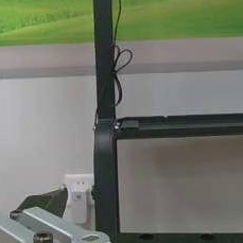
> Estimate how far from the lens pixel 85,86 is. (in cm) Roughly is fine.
109
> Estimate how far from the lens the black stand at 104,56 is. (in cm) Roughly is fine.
94
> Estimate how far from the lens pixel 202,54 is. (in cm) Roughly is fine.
106
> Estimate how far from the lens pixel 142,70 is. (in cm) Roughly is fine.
107
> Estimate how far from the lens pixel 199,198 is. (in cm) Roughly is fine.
110
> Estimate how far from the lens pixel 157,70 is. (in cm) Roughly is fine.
107
